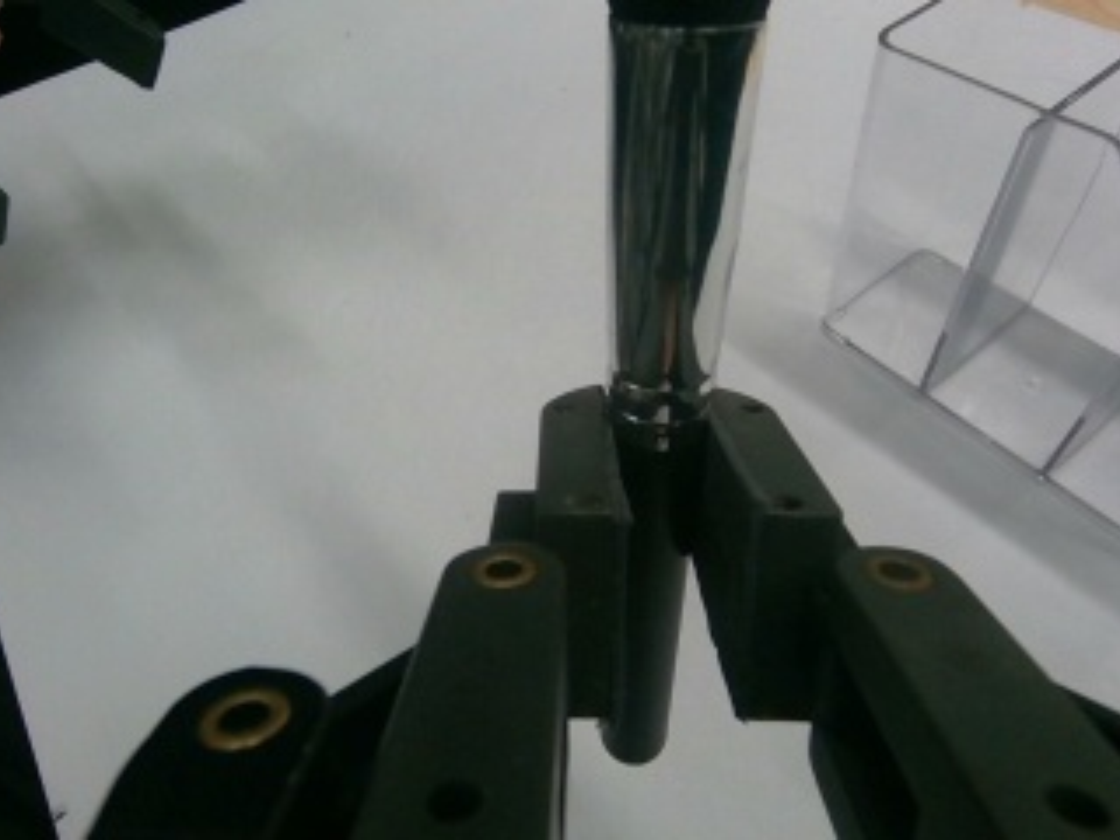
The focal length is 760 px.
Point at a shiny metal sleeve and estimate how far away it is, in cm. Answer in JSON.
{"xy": [687, 71], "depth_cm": 7.1}
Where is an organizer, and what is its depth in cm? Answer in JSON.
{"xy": [1079, 271], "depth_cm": 17.2}
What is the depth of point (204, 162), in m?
0.363
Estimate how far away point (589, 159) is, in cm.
33.3
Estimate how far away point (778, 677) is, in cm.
7.9
